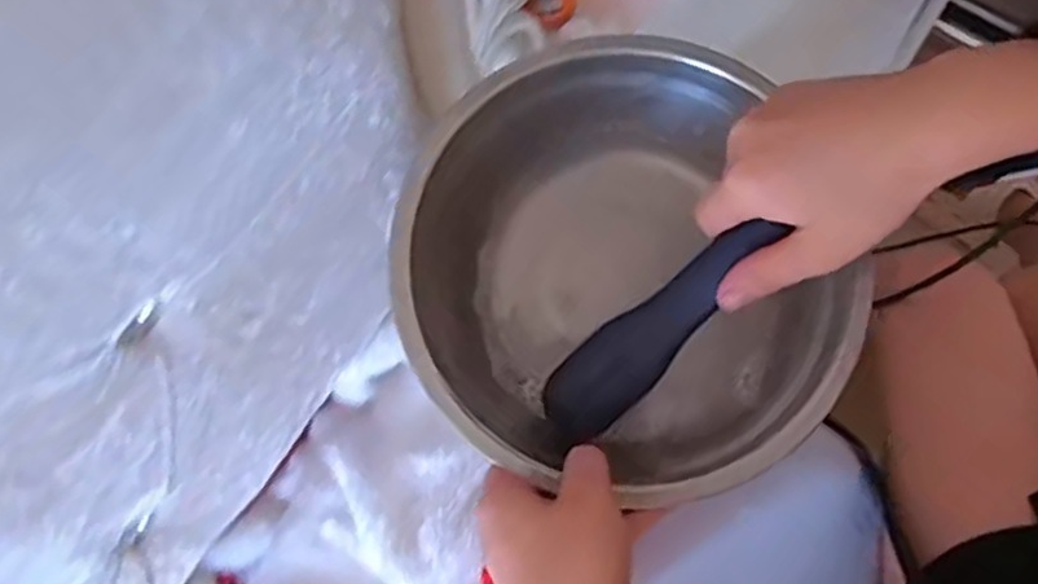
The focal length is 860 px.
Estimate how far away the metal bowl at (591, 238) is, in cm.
43.8
